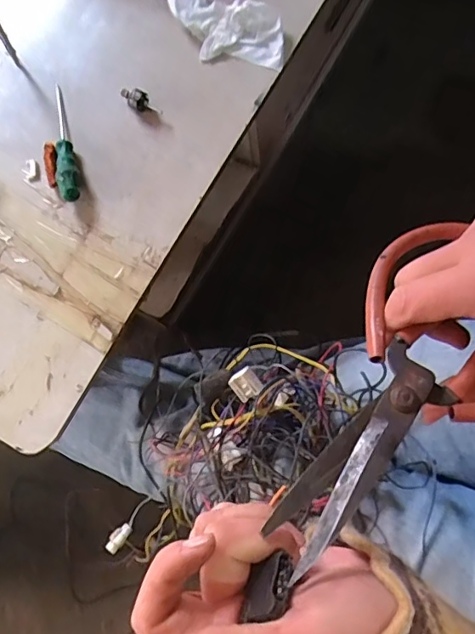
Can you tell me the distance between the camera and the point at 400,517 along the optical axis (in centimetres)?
44.8

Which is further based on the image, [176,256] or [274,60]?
[176,256]

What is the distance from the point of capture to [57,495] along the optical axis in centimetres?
87.1

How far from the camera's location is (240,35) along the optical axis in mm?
521

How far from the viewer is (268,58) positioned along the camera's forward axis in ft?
1.70

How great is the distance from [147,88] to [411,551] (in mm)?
490

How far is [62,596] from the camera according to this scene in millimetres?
837

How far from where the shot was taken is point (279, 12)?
1.666ft

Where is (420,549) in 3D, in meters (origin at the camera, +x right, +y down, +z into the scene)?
(0.150, 0.190, 0.427)

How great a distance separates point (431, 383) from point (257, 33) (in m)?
0.42

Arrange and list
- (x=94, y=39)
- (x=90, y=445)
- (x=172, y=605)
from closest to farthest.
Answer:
(x=172, y=605) < (x=94, y=39) < (x=90, y=445)

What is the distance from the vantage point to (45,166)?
20.05 inches

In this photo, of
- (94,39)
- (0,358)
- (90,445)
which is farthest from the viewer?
(90,445)

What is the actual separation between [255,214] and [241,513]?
67.7cm

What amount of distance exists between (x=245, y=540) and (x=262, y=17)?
489 mm

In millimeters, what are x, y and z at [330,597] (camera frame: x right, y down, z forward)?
(37, 112, 209)

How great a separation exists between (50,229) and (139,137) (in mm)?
126

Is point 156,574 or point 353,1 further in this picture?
point 353,1

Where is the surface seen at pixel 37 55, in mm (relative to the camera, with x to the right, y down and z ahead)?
(-210, -275, 545)

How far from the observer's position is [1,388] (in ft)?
1.55

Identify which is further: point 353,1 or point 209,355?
point 353,1

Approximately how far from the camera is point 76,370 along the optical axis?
0.47 metres

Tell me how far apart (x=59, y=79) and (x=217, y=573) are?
1.662 feet
